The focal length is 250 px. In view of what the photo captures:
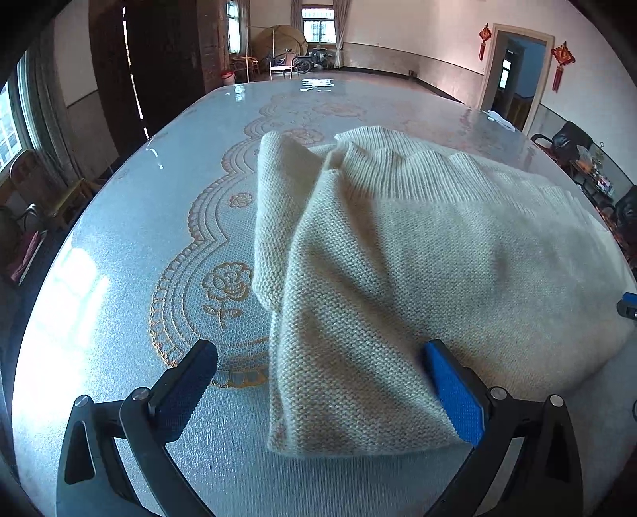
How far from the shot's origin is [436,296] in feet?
0.350

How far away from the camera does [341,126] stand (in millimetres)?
294

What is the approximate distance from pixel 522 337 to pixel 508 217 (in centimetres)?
7.8

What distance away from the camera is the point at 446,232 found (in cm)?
12.2

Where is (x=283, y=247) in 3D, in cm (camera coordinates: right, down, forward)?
(-1.7, -1.1, 12.1)

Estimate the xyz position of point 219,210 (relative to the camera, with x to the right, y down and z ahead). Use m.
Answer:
(-0.080, -0.049, 0.183)

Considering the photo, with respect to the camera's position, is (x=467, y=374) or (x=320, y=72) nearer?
(x=467, y=374)

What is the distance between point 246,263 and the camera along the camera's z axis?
5.91 inches

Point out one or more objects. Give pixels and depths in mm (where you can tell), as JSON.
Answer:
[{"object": "cream knit sweater", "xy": [418, 254], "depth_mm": 114}, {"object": "lace-patterned table", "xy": [119, 258]}]

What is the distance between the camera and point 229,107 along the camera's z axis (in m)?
0.376

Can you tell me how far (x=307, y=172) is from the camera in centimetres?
16.6

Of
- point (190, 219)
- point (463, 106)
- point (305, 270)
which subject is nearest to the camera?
point (305, 270)

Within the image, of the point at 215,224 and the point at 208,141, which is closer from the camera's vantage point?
the point at 215,224

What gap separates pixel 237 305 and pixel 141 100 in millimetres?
3511

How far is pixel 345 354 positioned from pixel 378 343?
0.013m

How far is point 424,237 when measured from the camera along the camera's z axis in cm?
12.0

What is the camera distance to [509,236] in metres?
0.117

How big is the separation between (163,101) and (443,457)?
349.8 centimetres
